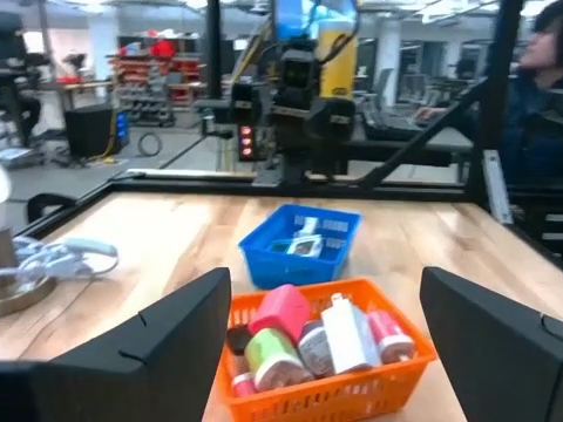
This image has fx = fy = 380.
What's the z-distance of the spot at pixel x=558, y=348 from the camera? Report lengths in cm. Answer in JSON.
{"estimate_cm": 5.9}
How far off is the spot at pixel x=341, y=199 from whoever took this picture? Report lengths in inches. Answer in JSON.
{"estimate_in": 29.0}
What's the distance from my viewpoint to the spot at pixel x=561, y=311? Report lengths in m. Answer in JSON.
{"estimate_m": 0.393}
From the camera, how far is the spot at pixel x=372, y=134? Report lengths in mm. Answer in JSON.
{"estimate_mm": 1044}
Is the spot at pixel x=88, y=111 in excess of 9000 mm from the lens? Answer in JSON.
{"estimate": false}
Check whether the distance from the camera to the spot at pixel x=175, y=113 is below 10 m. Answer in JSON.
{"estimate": true}
